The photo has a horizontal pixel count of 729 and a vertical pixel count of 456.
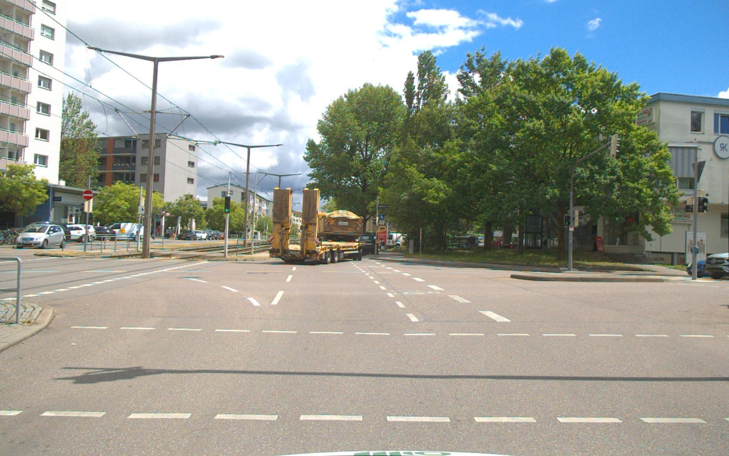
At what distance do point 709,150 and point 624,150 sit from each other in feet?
35.4

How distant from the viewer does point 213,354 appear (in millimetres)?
7331

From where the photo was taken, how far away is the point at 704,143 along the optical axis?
4071cm

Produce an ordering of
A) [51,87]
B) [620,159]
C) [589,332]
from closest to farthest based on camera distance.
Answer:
[589,332], [620,159], [51,87]

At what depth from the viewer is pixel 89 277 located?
18434 mm

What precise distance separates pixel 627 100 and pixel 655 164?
394cm

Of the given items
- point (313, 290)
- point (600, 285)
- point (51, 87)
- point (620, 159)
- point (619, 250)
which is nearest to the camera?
point (313, 290)

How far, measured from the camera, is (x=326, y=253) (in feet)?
102

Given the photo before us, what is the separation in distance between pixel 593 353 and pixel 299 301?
666cm

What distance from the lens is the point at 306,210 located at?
28982 millimetres

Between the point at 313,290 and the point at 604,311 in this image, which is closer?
the point at 604,311

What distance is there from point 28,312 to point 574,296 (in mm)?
11754

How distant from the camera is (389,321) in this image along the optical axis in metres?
10.3

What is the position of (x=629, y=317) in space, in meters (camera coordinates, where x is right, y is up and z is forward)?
(4.68, -1.60, 11.08)

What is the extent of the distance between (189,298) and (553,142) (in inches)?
1149

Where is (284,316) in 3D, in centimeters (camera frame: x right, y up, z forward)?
(-148, -151, 1052)

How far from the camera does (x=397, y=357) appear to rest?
7439 millimetres

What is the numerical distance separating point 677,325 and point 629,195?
80.8 feet

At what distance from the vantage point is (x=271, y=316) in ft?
34.4

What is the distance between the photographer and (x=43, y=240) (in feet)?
133

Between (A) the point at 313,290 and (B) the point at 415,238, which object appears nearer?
(A) the point at 313,290

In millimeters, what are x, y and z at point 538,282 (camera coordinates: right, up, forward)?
(5283, -1750, 19258)

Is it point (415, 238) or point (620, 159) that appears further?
point (415, 238)
